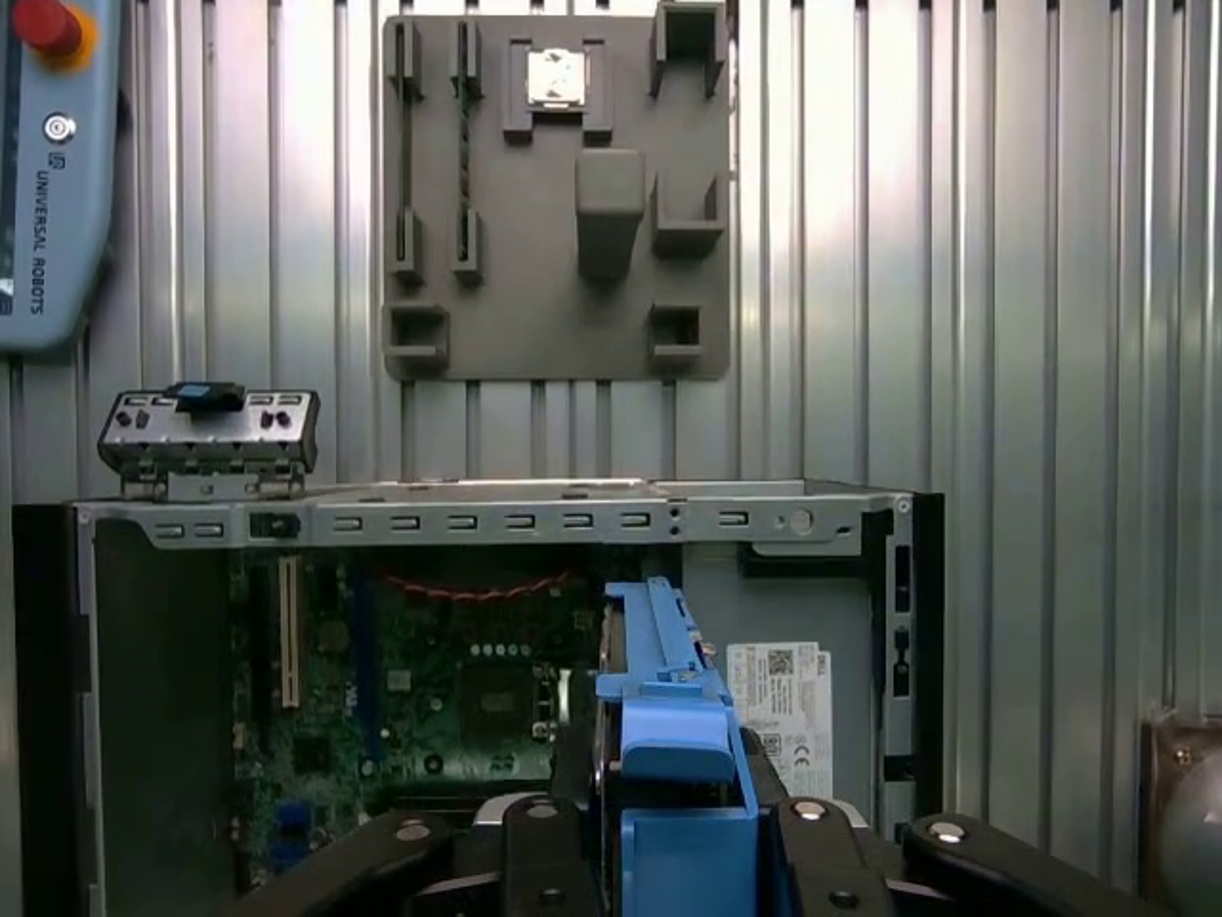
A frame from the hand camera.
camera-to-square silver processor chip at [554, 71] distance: 17.2 in.
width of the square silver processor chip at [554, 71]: 1.3 in.
